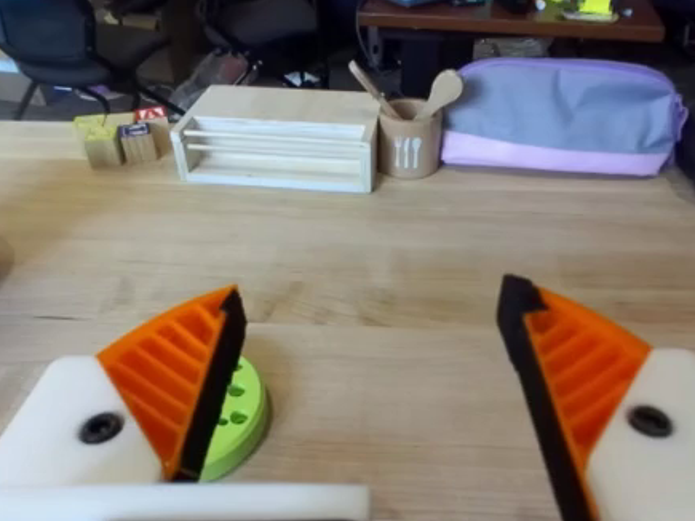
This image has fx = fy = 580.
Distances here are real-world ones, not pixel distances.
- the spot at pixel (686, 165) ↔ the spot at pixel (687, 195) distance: 3.7 centimeters
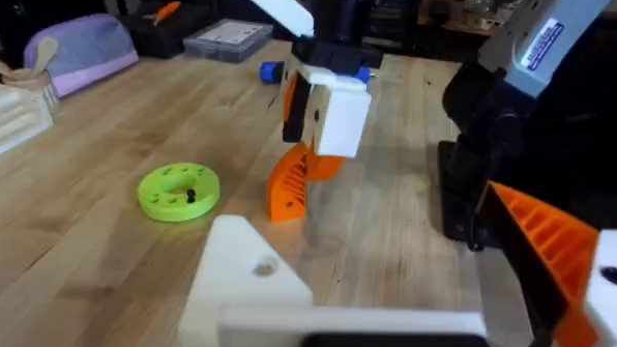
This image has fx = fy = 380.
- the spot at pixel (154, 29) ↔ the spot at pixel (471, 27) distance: 153.9 centimeters
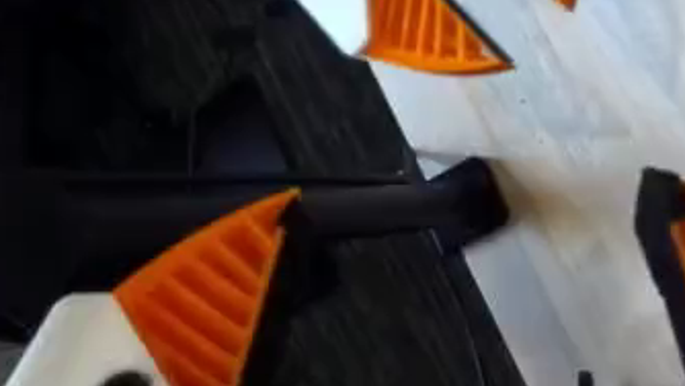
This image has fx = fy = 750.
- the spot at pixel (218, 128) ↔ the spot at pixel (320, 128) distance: 27.8 centimeters
